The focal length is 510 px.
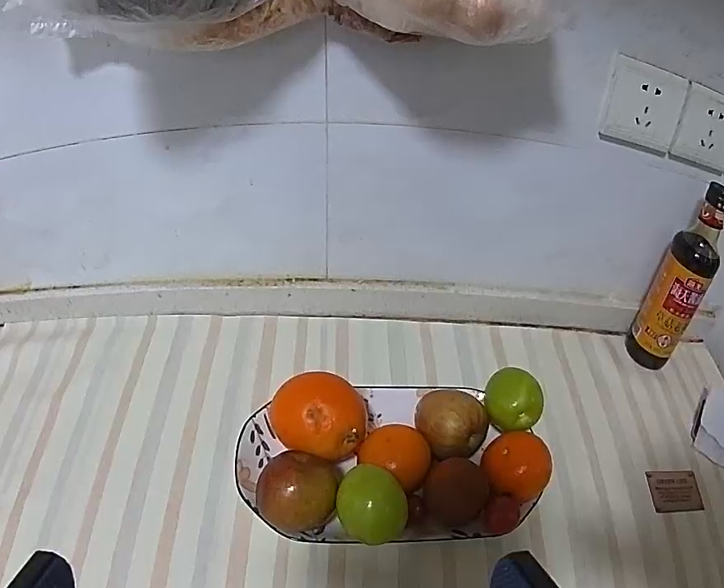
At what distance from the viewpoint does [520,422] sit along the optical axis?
420 millimetres

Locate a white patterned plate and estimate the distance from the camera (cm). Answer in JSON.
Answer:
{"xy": [256, 436], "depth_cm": 43.3}

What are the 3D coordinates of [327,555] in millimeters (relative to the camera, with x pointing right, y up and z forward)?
(-24, -210, 373)

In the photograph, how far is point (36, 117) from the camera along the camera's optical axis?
0.406m

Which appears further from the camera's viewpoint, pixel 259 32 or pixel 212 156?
pixel 212 156

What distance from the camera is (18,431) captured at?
17.04 inches

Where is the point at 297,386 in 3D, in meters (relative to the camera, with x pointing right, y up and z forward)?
(-0.052, -0.075, 0.411)

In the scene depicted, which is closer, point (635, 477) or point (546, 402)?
point (635, 477)

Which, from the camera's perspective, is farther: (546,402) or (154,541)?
(546,402)

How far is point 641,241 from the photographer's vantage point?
1.770 feet

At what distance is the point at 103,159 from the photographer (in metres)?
0.452

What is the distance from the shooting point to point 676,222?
51.8 cm

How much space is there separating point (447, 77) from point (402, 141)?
3.03 inches

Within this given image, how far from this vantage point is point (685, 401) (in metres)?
0.539

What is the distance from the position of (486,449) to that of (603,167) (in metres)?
0.310

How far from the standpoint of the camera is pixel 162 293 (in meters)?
0.556

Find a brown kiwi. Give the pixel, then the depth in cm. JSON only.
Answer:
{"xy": [456, 492], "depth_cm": 37.1}

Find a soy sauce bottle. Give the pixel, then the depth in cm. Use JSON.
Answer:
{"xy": [681, 282], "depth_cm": 49.4}

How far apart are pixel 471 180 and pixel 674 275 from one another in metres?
0.253

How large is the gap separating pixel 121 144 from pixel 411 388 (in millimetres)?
366
